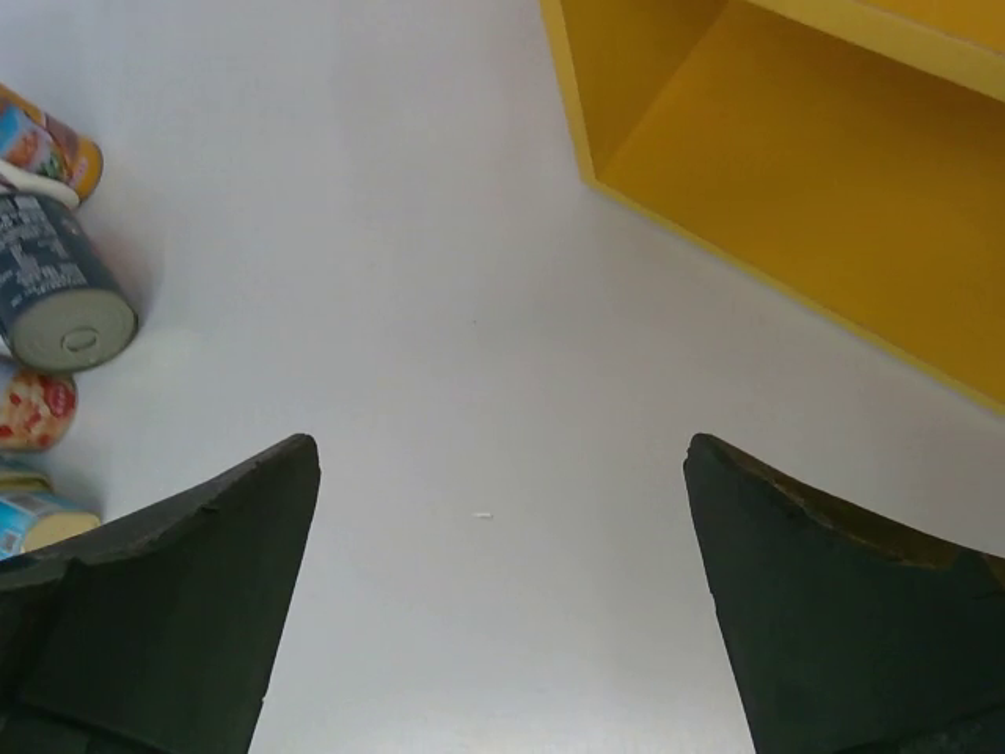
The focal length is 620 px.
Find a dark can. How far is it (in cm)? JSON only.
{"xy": [68, 321], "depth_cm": 39.1}
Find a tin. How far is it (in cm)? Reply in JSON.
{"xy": [40, 145], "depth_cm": 43.6}
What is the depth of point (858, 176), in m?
0.33
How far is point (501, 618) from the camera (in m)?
0.33
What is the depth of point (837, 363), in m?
0.32
